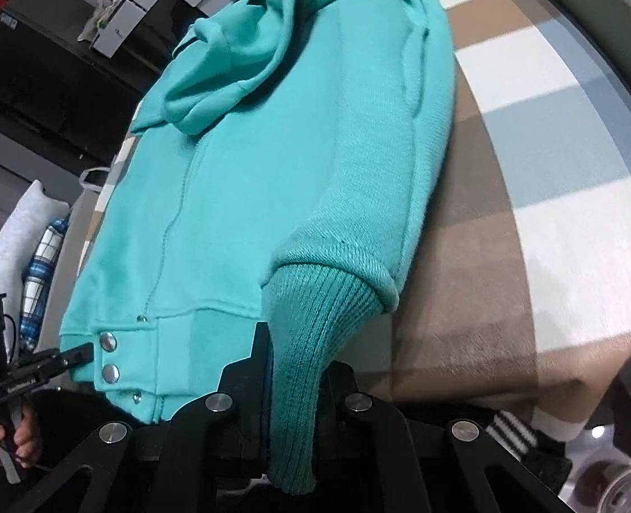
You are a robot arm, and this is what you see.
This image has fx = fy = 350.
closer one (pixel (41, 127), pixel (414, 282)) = pixel (414, 282)
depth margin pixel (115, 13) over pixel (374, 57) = 101.6 centimeters
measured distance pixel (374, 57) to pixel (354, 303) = 14.2 centimeters
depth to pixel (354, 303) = 10.1 centimeters
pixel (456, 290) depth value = 13.4 centimeters
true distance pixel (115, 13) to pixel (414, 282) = 188.3 centimeters
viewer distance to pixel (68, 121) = 183.8 centimeters
